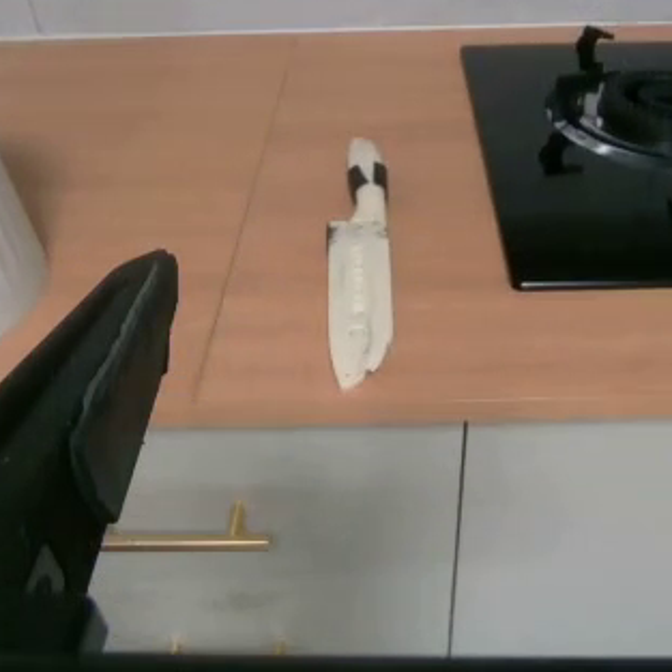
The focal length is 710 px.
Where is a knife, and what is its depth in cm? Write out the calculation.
Location: (357, 239)
Edge pixels: (329, 264), (389, 263)
Size in the image = sqrt((389 - 329)^2 + (264 - 263)^2) = 60 px
Real size ≈ 4.1 cm
Distance from the camera = focal length * real size / size in the image = 710 * 4.1 / 60 = 48.5 cm
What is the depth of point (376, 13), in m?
0.889
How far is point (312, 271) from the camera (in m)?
0.483
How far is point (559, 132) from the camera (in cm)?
62.6
